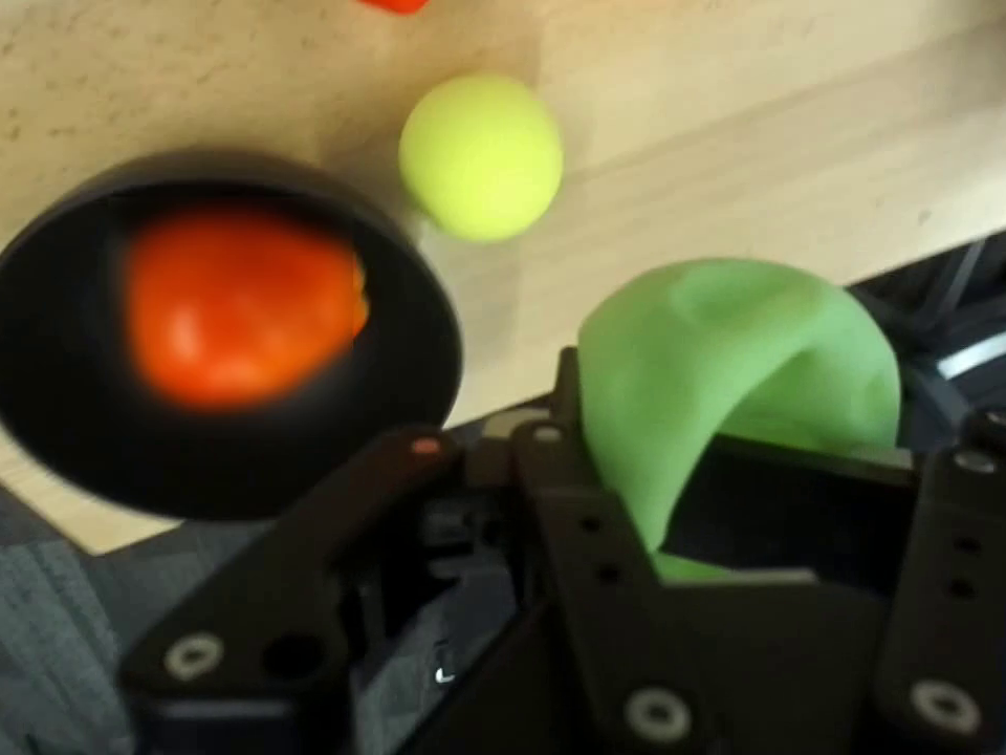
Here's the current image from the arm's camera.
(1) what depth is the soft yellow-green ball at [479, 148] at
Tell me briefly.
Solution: The camera is 25.3 cm from the soft yellow-green ball at [479, 148].
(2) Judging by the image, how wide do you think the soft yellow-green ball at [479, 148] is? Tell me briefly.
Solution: That'd be about 5.7 cm.
